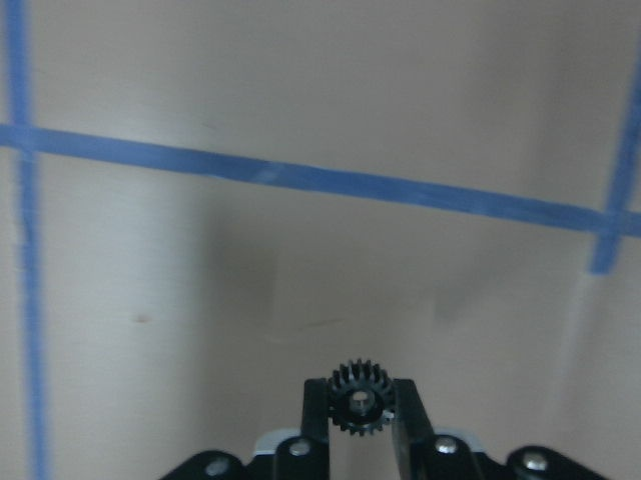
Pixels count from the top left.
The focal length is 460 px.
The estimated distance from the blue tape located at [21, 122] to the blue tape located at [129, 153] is 47 mm.
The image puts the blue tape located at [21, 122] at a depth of 192 mm.
